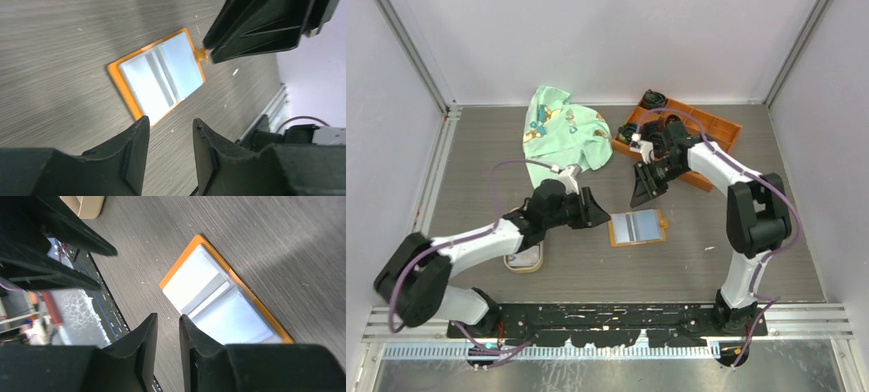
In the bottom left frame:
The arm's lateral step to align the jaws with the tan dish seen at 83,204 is one hundred forty-nine millimetres to the left.
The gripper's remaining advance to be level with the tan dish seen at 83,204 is two hundred thirty-eight millimetres.
